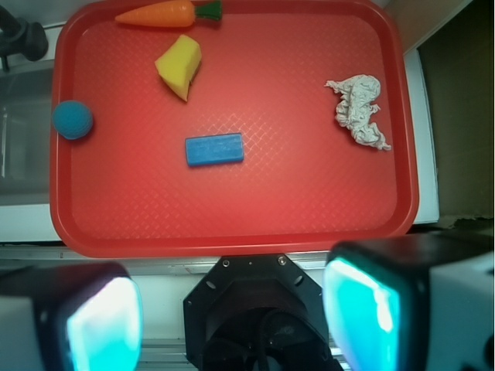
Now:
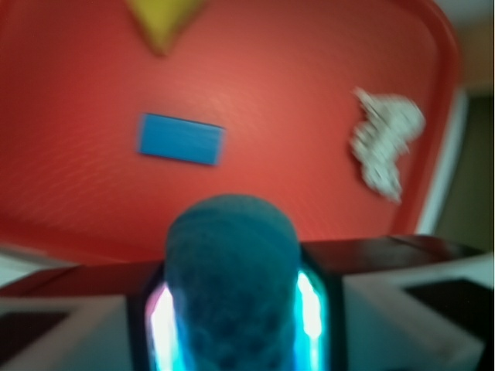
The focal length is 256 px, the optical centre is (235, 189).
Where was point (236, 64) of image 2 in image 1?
[236, 92]
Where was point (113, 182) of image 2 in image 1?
[175, 193]
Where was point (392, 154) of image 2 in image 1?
[369, 115]
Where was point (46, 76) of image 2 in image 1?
[115, 136]
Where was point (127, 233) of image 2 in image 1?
[193, 228]
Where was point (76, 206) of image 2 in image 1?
[153, 218]
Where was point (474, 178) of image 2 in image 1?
[445, 111]
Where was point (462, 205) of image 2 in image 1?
[445, 135]
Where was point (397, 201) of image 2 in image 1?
[388, 147]
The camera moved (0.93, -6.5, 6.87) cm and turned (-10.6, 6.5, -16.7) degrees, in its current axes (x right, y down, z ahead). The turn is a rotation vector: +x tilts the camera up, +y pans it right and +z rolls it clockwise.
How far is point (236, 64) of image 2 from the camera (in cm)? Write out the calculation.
Same point in image 1: (236, 92)
Lens distortion: small
Without the rotation = (236, 92) rotated by (10.6, -6.5, 16.7) degrees = (244, 34)
Parallax in y = 34 - 64 = -30 px
Pixels from centre = 34 - 189 = -155 px
Depth = (focal length * move down - pixels from centre * move ahead) / parallax = (256 * (-6.5) - (-155) * 6.87) / (-30) = (-1664 - (-1064.85)) / (-30) = -599.15 / (-30) = 20.0 cm
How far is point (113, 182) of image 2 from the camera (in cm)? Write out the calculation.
Same point in image 1: (175, 193)
Lens distortion: small
Without the rotation = (175, 193) rotated by (10.6, -6.5, 16.7) degrees = (151, 122)
Parallax in y = 122 - 182 = -60 px
Pixels from centre = 122 - 189 = -67 px
Depth = (focal length * move down - pixels from centre * move ahead) / parallax = (256 * (-6.5) - (-67) * 6.87) / (-60) = (-1664 - (-460.29)) / (-60) = -1203.71 / (-60) = 20.1 cm
